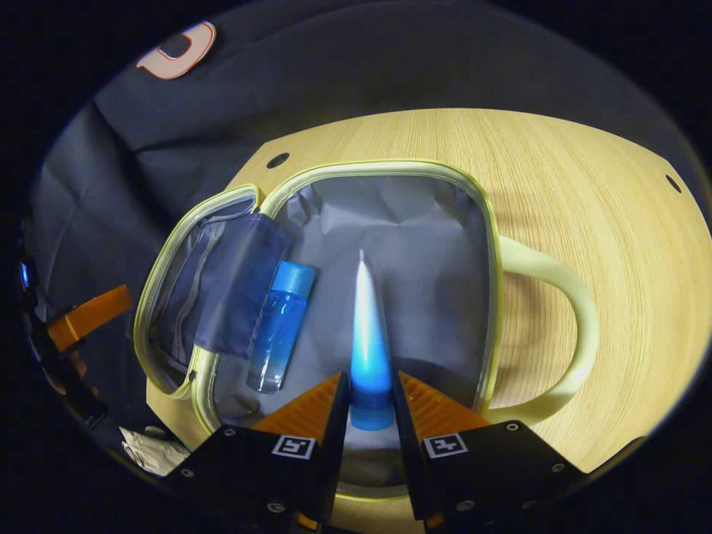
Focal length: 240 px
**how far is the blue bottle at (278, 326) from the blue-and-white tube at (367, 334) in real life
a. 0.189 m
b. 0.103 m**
b

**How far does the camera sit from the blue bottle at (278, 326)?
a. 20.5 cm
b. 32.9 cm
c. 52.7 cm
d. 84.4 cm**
a

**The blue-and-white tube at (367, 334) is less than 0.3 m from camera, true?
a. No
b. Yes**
b

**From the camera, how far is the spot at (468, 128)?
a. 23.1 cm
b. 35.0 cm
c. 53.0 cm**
b

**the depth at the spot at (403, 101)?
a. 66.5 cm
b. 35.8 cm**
b

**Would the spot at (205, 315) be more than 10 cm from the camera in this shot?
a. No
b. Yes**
b

